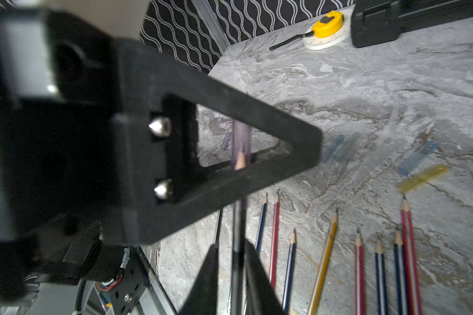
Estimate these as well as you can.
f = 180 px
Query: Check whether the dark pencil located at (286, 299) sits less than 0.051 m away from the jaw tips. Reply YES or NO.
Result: YES
